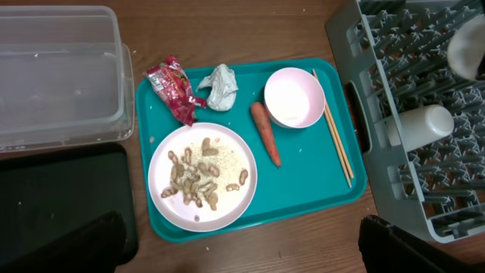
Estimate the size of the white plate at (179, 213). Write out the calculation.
Physical span ≈ 18.7 cm
Edge pixels: (202, 123), (202, 231)
Apparent span = 231 - 123 = 108 px
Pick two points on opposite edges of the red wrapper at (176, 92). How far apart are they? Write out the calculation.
Physical span ≈ 5.6 cm
Edge pixels: (164, 101), (190, 83)
Apparent span = √((190 - 164)² + (101 - 83)²) = 32 px
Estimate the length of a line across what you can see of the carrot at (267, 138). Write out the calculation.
Physical span ≈ 12.8 cm
Edge pixels: (255, 102), (277, 167)
Apparent span = √((277 - 255)² + (167 - 102)²) = 69 px
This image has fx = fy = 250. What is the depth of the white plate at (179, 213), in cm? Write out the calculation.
Depth = focal length × physical span / apparent span = 250 × 18.7 / 108 = 43.3 cm
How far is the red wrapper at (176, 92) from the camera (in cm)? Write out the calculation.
Depth = focal length × physical span / apparent span = 250 × 5.6 / 32 = 43.8 cm
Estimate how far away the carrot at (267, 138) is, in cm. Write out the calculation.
Depth = focal length × physical span / apparent span = 250 × 12.8 / 69 = 46.4 cm
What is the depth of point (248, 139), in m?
0.473
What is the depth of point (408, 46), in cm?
53.1
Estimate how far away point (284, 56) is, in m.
0.532
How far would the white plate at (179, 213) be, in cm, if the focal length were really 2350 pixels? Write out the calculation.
Depth = focal length × physical span / apparent span = 2350 × 18.7 / 108 = 406.9 cm
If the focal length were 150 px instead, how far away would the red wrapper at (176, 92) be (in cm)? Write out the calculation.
Depth = focal length × physical span / apparent span = 150 × 5.6 / 32 = 26.2 cm
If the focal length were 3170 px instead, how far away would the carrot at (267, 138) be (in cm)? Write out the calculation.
Depth = focal length × physical span / apparent span = 3170 × 12.8 / 69 = 588.1 cm
